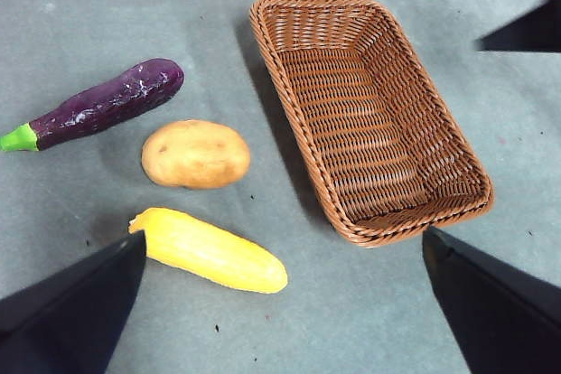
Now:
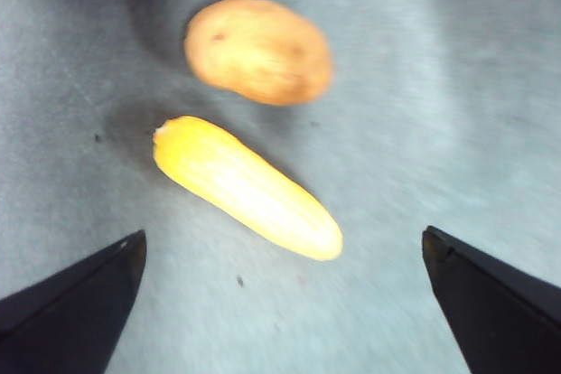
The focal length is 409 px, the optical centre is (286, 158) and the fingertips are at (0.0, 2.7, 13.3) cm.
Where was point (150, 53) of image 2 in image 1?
[118, 176]
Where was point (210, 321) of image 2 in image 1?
[198, 364]
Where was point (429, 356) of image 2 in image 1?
[392, 357]
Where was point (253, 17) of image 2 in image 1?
[184, 130]
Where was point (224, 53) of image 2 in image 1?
[169, 159]
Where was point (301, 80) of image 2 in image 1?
[227, 163]
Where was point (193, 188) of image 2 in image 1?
[163, 256]
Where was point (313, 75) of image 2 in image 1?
[235, 158]
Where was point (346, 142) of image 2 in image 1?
[280, 204]
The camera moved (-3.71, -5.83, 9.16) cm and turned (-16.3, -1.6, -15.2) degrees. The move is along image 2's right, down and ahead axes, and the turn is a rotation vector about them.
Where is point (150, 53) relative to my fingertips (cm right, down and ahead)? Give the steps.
Match in image 1: (118, 176)
Lens distortion: small
Without the rotation = (118, 176) rotated by (16.3, 1.6, 15.2) degrees = (141, 14)
Disparity in y = 14 − 53 = -39 px
Pixels from centre = 14 − 158 = -144 px
Depth = (focal length × move down − pixels from centre × move ahead) / disparity = (409 × (-5.83) − (-144) × 9.16) / (-39) = (-2384.47 − (-1319.04)) / (-39) = -1065.43 / (-39) = 27.3 cm
Right of the camera = (x − centre x) × depth / focal length = (150 − 286) × 27.3 / 409 = -9.1 cm
Down from the camera = (y − centre y) × depth / focal length = (53 − 158) × 27.3 / 409 = -7.0 cm
From the fingertips = (right, down, depth) − fingertips = (-9.1, -7.0, 27.3) − (0.0, 2.7, 13.3) = (-9.1, -9.7, 14.0) cm
Would closing now pinch that exact spot? no
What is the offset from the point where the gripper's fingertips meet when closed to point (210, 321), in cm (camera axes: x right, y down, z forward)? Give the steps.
Match in image 1: (198, 364)
Lens distortion: small
Without the rotation = (198, 364) rotated by (16.3, 1.6, 15.2) degrees = (185, 209)
Disparity in y = 209 − 321 = -112 px
Pixels from centre = 209 − 158 = 51 px
Depth = (focal length × move down − pixels from centre × move ahead) / disparity = (409 × (-5.83) − 51 × 9.16) / (-112) = (-2384.47 − 467.16) / (-112) = -2851.63 / (-112) = 25.5 cm
Right of the camera = (x − centre x) × depth / focal length = (210 − 286) × 25.5 / 409 = -4.7 cm
Down from the camera = (y − centre y) × depth / focal length = (321 − 158) × 25.5 / 409 = 10.2 cm
From the fingertips = (right, down, depth) − fingertips = (-4.7, 10.2, 25.5) − (0.0, 2.7, 13.3) = (-4.7, 7.5, 12.2) cm
Would closing now pinch that exact spot? no
